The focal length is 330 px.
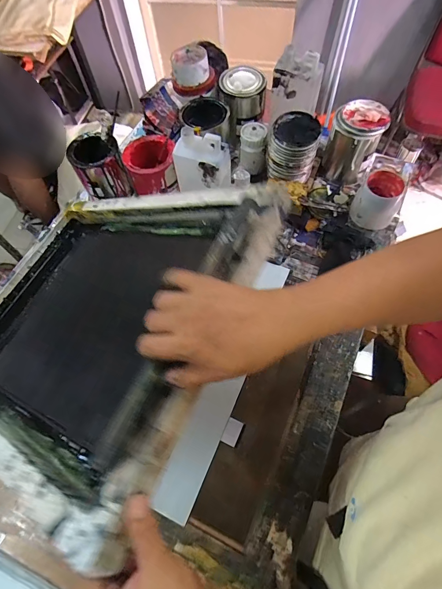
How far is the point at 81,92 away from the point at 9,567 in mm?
2441

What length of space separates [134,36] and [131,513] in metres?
2.412

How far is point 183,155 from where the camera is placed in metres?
0.594

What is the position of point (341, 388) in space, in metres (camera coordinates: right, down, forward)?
(0.223, 0.174, 0.605)

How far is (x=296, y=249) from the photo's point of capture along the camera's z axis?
0.733 metres

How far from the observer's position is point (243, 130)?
2.440 feet

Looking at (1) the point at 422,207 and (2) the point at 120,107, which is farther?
(2) the point at 120,107

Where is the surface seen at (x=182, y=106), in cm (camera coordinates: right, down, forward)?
(-8.8, -42.9, 74.8)

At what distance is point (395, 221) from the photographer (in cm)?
75.7

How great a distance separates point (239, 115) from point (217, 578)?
90.9cm

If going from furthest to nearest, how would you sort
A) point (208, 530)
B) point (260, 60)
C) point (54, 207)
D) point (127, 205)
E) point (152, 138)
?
point (260, 60) > point (54, 207) > point (152, 138) > point (127, 205) > point (208, 530)

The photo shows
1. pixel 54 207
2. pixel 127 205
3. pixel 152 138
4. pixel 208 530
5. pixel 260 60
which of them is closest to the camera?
pixel 208 530

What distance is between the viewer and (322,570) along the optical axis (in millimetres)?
487

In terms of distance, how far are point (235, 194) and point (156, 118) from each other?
14.73 inches

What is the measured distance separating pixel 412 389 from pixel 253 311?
70.5 centimetres

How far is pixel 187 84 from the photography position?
0.745m

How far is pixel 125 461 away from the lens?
307 millimetres

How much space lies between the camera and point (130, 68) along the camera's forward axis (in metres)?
2.043

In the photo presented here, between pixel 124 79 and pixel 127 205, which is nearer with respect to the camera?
pixel 127 205

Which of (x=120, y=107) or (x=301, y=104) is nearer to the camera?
(x=301, y=104)

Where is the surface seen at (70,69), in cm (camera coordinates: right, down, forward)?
(-93.6, -140.2, 204.1)

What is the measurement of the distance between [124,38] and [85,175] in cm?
174.1

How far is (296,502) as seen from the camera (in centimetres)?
53.4
